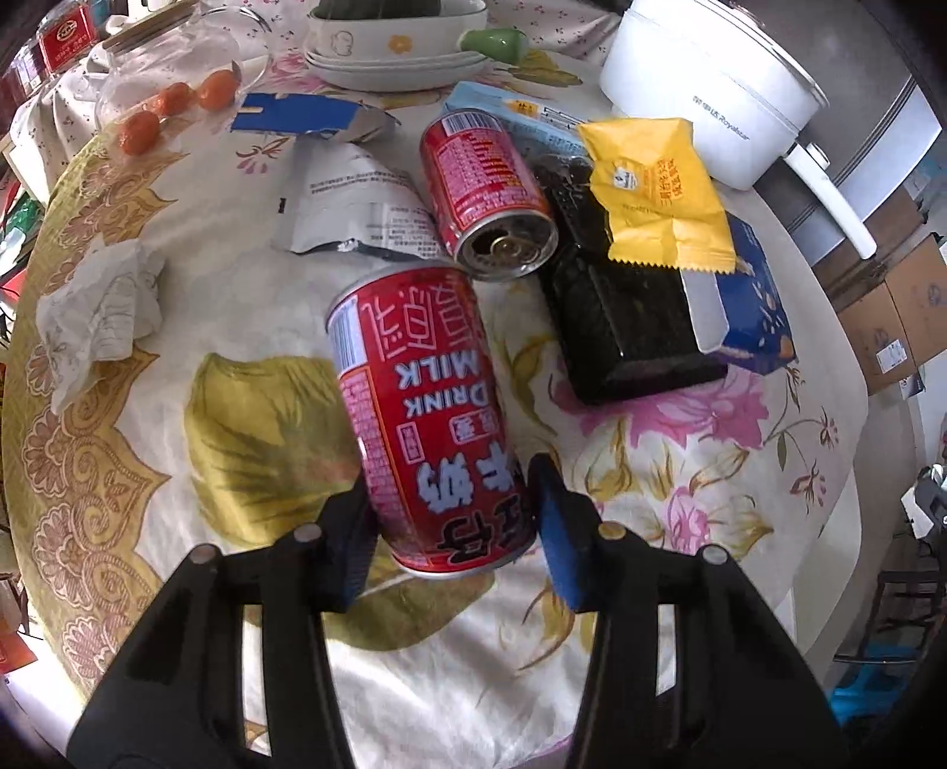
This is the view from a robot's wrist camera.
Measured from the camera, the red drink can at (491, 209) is thirteen centimetres away.
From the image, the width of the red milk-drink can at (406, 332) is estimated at four centimetres.
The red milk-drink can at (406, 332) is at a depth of nine centimetres.
